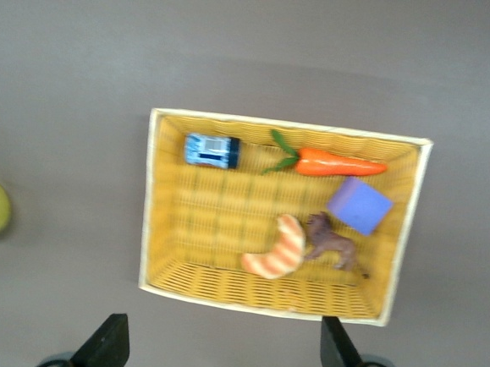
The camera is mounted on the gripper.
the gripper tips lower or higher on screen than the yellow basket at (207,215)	Lower
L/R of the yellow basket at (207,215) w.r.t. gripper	Left
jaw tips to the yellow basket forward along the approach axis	15in
